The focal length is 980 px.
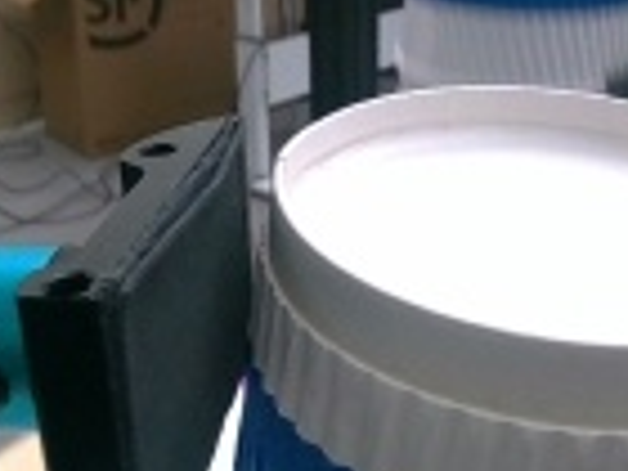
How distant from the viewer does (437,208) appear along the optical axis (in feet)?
0.303

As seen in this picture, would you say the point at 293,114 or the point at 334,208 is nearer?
the point at 334,208

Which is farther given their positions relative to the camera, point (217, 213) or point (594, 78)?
point (594, 78)

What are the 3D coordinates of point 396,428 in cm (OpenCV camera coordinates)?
(0.7, 1.5, 7.8)

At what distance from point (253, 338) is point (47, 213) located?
240.8 cm

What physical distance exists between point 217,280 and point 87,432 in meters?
0.021

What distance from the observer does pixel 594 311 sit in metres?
0.076

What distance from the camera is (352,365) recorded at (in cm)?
8.0

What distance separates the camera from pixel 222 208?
0.093 metres

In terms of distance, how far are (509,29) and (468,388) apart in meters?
0.194

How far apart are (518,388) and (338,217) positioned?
24mm

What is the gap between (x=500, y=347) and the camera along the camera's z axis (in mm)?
74

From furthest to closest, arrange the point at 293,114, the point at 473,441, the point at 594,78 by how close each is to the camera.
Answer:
the point at 293,114 → the point at 594,78 → the point at 473,441

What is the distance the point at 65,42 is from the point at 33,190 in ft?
1.369

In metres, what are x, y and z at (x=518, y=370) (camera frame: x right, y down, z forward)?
(0.016, 0.010, 0.074)

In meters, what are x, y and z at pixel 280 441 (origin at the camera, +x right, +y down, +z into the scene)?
(-0.003, 0.018, 0.090)

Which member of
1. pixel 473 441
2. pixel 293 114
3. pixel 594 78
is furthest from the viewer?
pixel 293 114

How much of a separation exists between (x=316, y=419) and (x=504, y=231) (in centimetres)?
2.4

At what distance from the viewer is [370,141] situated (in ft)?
0.349

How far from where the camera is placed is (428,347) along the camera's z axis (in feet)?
0.251

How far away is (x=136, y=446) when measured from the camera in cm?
7.8

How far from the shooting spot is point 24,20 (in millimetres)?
2779

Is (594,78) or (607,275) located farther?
(594,78)
